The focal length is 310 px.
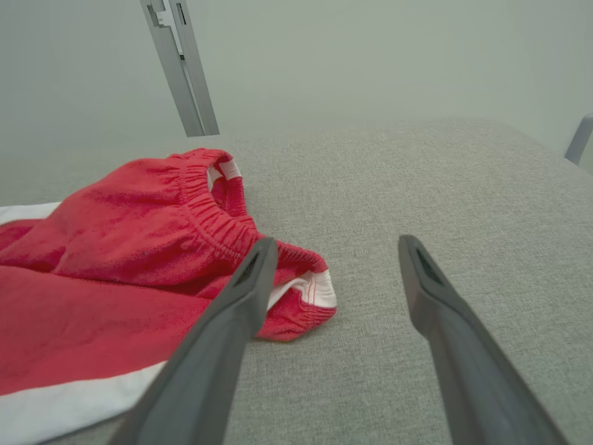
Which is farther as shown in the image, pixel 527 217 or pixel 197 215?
pixel 527 217

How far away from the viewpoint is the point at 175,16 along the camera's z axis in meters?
0.58

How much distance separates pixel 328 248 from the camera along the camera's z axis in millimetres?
225

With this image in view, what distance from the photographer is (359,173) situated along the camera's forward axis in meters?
0.30

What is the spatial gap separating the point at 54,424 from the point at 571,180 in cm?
43.7

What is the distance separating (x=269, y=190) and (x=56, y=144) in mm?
700

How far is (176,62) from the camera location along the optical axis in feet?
2.07

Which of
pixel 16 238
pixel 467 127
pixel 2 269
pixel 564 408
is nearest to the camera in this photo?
pixel 564 408

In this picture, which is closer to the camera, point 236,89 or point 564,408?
point 564,408

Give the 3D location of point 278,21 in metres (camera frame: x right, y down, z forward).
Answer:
(-0.033, -0.387, 0.583)

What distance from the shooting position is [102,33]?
0.59 metres

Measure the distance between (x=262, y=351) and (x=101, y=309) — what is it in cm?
8.9

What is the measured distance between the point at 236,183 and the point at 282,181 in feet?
0.17

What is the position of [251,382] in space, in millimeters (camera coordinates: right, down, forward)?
(-23, 84, 162)

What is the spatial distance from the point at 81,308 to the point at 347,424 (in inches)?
5.96

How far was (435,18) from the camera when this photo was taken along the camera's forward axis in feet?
1.89

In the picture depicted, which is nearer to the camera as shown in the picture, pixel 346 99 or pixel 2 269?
pixel 2 269

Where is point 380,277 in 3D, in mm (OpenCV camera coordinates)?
(57, 37, 201)

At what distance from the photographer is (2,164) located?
0.40 meters

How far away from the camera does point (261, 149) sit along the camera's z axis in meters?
0.36

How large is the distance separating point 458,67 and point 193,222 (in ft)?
2.32

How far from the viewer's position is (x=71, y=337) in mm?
174

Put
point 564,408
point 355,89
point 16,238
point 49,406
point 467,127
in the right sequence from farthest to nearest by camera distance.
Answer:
1. point 355,89
2. point 467,127
3. point 16,238
4. point 49,406
5. point 564,408
